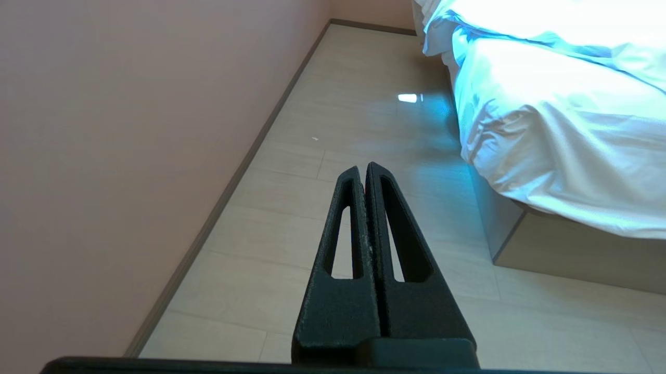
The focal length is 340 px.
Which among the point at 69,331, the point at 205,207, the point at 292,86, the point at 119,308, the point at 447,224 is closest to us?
the point at 69,331

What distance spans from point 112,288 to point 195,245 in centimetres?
31.4

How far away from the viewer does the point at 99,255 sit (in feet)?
1.957

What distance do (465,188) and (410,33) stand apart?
6.093 feet

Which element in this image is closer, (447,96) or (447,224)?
(447,224)

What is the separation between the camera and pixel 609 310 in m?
0.942

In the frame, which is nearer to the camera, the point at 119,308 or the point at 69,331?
the point at 69,331

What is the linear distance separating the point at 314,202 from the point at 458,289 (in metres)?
0.528

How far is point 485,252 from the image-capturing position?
1.065m

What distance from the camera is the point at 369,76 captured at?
1.998 metres

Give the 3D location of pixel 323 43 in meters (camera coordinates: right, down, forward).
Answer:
(-0.054, -1.017, 2.337)

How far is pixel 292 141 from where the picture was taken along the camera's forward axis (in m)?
1.423

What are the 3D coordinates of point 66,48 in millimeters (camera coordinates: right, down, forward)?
(-366, -197, 466)

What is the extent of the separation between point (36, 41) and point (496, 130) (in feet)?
2.628

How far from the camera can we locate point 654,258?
35.86 inches

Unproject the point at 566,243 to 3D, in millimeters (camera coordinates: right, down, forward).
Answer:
(646, 145, 922)

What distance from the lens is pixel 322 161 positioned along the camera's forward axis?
4.410ft

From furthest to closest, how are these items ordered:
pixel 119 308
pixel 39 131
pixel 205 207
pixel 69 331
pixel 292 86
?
pixel 292 86 > pixel 205 207 > pixel 119 308 > pixel 69 331 > pixel 39 131

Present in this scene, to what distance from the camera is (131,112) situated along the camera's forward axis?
2.011 feet

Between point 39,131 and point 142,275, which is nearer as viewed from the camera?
point 39,131

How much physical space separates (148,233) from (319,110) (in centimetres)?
108.0

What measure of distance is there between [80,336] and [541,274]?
115.7 centimetres
